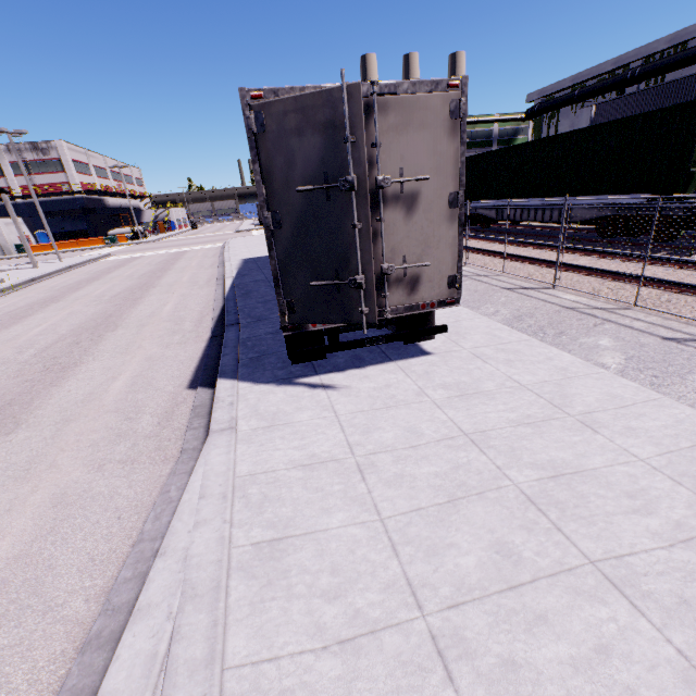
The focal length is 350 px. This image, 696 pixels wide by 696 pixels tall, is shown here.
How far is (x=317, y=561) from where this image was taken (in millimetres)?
2631

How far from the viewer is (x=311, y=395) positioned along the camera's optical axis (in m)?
4.94

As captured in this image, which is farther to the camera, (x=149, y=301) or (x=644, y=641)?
(x=149, y=301)

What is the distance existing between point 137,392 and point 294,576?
5021 millimetres

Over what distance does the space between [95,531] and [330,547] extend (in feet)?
8.11

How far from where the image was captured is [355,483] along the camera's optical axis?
10.9 feet

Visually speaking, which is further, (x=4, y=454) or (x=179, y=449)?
(x=4, y=454)

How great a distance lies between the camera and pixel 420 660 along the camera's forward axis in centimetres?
201

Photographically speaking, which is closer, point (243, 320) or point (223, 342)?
point (223, 342)

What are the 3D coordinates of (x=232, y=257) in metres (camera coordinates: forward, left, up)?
(21.11, 7.03, 5.51)

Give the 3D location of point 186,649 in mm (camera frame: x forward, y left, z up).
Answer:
(2156, 1001, -1870)

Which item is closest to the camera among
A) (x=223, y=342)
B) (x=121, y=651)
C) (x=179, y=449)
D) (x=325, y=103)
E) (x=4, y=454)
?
(x=121, y=651)

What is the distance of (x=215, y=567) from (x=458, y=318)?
6146 millimetres

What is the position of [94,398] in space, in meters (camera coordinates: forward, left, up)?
(6.11, 4.46, -0.89)

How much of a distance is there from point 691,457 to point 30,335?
47.6 ft

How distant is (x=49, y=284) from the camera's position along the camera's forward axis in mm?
19969

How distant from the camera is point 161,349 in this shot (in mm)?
8078

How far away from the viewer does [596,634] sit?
6.70ft

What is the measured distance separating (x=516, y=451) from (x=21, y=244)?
6842 cm

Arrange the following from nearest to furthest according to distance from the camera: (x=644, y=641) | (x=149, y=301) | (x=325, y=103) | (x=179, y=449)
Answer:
(x=644, y=641), (x=325, y=103), (x=179, y=449), (x=149, y=301)

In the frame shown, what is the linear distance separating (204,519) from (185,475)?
1048 mm

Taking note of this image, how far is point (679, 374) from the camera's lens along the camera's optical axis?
15.7 ft

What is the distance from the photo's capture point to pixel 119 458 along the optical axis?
448cm
